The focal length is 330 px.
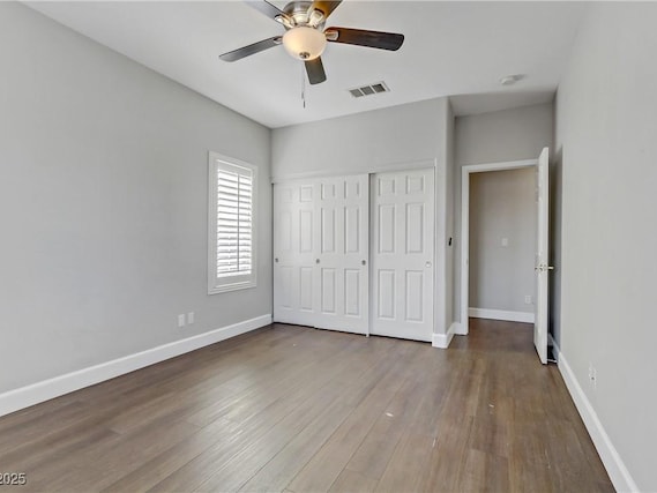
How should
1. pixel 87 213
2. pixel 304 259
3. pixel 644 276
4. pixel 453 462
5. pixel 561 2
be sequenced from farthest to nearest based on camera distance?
pixel 304 259 > pixel 87 213 > pixel 561 2 > pixel 453 462 > pixel 644 276

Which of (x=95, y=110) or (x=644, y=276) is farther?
(x=95, y=110)

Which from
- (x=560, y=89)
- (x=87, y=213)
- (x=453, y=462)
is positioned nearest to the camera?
(x=453, y=462)

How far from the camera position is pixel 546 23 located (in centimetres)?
254

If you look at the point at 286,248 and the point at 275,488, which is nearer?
the point at 275,488

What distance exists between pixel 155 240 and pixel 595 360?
375cm

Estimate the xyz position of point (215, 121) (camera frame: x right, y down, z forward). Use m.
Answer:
(-1.37, -1.52, 4.05)

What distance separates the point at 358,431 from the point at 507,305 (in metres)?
4.13

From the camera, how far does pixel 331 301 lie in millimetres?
4660

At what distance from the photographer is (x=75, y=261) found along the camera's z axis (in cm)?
272

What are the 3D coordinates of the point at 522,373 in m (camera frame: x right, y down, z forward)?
(1.81, 1.19, 3.09)

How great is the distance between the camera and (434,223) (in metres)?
3.97

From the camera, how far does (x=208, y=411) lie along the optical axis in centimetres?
239

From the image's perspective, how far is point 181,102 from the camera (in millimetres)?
3628

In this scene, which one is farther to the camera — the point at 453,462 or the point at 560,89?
the point at 560,89

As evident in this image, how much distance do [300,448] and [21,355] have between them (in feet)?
7.04

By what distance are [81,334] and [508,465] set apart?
3201 mm

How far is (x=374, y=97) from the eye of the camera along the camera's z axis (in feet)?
12.8

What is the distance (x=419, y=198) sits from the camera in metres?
4.11

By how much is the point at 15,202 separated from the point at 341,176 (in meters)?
3.32

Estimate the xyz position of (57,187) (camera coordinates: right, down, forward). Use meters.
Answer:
(-2.13, -0.46, 2.62)

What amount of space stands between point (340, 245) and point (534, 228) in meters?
3.03

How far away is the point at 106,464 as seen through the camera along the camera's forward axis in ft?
5.93
